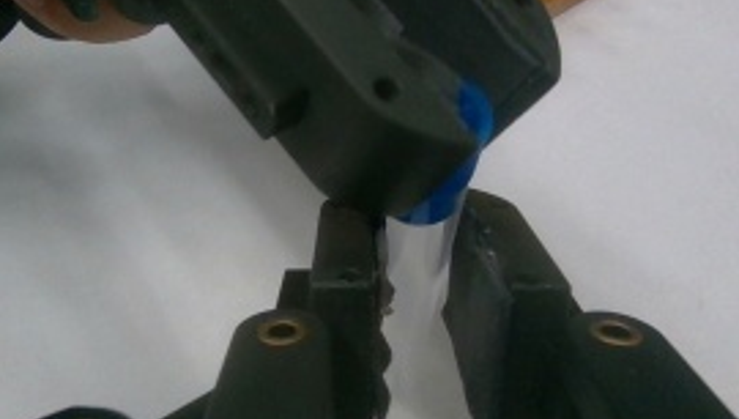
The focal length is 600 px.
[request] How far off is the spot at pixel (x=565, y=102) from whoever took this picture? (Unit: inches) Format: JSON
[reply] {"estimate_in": 11.7}
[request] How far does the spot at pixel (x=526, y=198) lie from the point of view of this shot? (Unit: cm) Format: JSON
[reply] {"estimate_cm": 26.2}
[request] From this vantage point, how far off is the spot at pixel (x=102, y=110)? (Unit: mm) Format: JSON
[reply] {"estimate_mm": 293}
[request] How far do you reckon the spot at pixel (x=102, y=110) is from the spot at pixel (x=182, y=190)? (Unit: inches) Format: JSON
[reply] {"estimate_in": 2.8}
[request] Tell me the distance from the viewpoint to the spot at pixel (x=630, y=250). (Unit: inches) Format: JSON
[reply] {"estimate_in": 9.7}
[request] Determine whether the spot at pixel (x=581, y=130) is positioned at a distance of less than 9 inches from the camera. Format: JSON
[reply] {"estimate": false}
